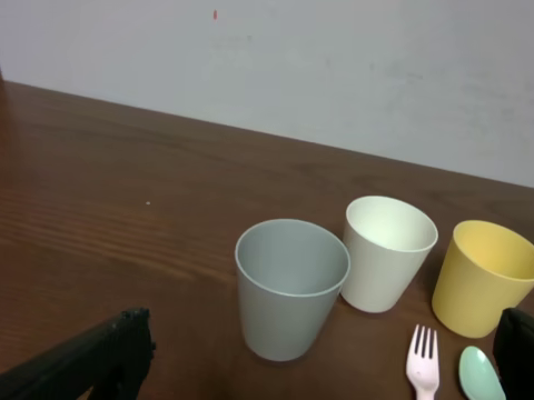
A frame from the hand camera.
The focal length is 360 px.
Which way must you shift to be aligned with the cup located at x=480, y=292: left or right?

right

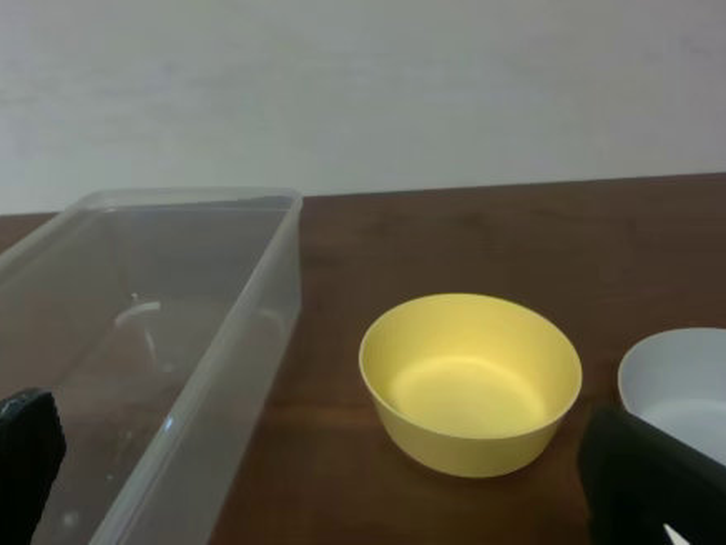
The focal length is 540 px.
Which way must you shift to be aligned with the container located at x=130, y=311: left or right?

left

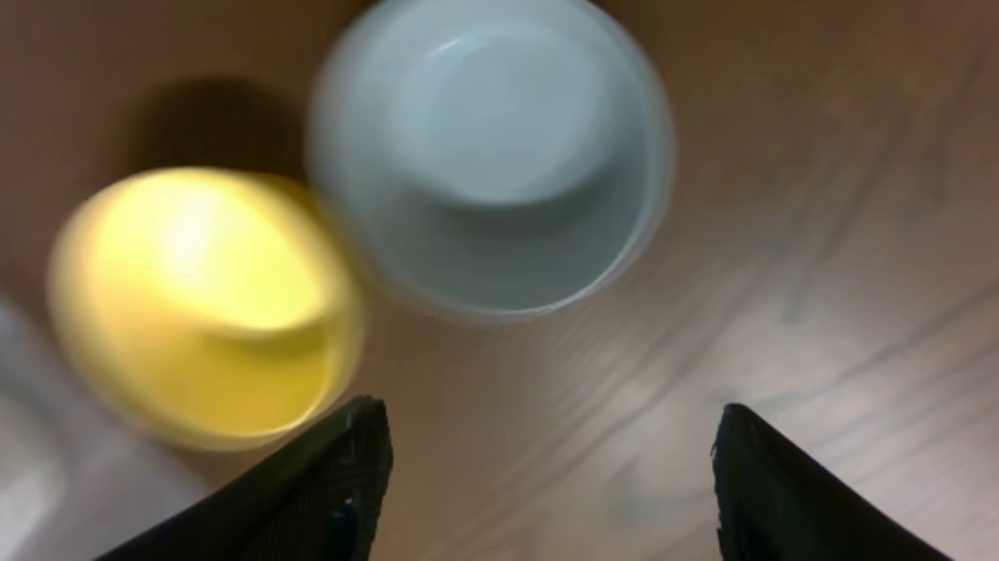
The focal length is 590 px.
Which way must you shift to be aligned with the yellow bowl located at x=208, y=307: left or right?

left

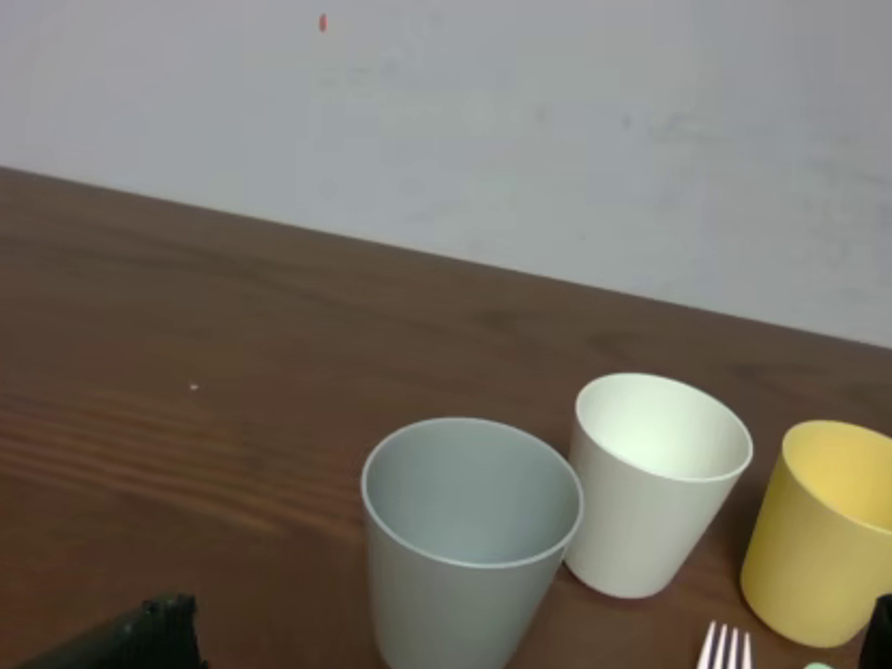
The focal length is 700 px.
Which way must you shift to be aligned with the cup located at x=820, y=547: left or right?

right

